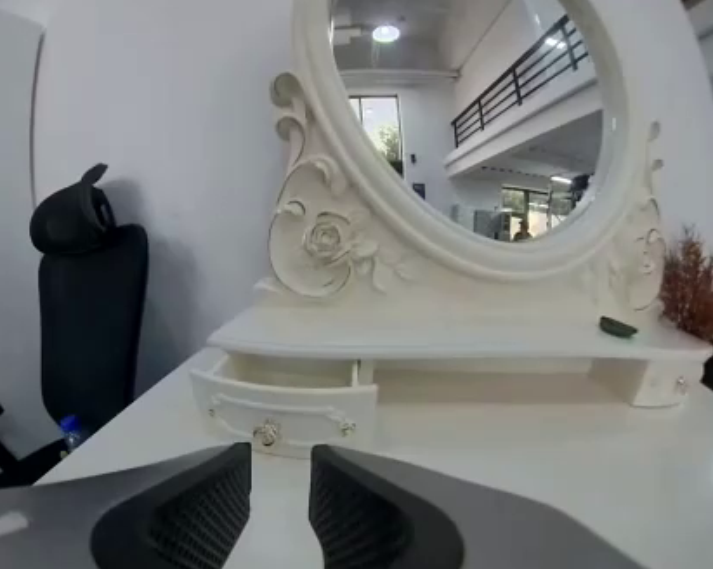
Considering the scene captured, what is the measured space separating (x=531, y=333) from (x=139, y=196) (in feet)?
2.320

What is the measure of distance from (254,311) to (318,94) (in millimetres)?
297

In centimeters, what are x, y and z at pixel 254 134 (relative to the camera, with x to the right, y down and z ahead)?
(-15.5, -25.3, 38.9)

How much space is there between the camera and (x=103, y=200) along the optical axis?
1.370ft

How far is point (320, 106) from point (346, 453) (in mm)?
359

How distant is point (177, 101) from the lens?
382mm

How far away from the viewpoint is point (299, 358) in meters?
0.241

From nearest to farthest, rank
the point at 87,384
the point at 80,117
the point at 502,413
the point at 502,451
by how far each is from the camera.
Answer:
the point at 502,451, the point at 502,413, the point at 87,384, the point at 80,117

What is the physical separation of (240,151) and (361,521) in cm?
48.7

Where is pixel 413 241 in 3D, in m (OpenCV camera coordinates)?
(0.072, -0.053, 0.337)

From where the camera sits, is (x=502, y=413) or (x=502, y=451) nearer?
(x=502, y=451)

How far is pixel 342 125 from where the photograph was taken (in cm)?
30.6

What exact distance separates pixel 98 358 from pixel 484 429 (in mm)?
629

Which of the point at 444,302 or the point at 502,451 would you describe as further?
the point at 444,302

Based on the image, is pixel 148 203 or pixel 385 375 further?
pixel 148 203

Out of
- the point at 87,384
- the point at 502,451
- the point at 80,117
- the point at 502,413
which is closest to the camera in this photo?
the point at 502,451

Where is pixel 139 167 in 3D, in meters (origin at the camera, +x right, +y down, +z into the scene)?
(-0.428, -0.264, 0.412)

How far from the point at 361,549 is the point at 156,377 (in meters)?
0.645

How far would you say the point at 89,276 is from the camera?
35.5cm

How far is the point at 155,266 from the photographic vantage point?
17.62 inches

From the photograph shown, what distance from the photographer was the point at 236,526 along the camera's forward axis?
6.7 centimetres

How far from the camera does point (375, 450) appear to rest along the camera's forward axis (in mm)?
226

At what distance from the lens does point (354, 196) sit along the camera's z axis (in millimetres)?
333
